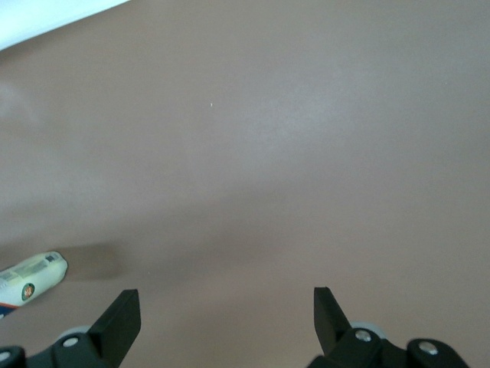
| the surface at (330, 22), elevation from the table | 0.0 cm. |
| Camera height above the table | 59.4 cm. |
